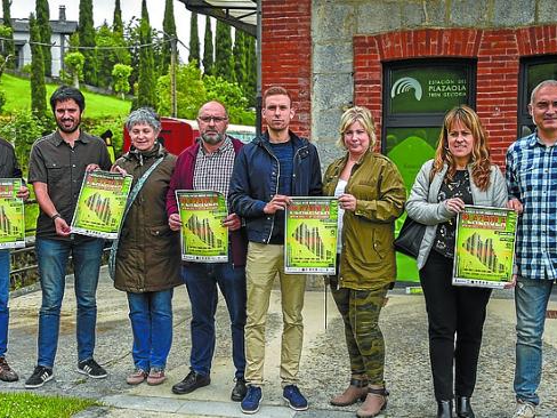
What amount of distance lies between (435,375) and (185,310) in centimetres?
406

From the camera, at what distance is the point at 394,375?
213 inches

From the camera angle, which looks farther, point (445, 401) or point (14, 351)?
point (14, 351)

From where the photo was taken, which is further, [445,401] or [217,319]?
[217,319]

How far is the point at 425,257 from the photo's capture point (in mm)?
4281

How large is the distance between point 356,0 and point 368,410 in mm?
5374

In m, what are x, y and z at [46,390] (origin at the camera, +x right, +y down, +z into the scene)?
(-1.76, 1.37, 5.14)

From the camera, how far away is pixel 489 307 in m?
7.68

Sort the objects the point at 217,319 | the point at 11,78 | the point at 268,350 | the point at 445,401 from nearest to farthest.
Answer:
the point at 445,401
the point at 268,350
the point at 217,319
the point at 11,78

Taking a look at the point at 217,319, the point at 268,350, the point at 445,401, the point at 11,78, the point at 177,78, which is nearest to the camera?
the point at 445,401

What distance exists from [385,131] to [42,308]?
4765 millimetres

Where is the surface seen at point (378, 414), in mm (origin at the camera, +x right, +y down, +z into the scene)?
(668, 1370, 4563)

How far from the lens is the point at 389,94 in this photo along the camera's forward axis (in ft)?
27.5

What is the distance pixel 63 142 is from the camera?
5.21m

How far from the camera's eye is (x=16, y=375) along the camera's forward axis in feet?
17.6

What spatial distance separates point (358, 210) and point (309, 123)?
428 centimetres

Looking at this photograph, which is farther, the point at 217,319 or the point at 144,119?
the point at 217,319

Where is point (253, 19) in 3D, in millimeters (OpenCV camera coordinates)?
(-479, -3684, 13277)

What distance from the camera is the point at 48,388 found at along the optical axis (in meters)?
5.16

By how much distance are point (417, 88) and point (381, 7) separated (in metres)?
1.06

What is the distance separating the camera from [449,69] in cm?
824

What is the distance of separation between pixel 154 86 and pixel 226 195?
2427 inches

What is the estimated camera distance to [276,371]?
551 centimetres
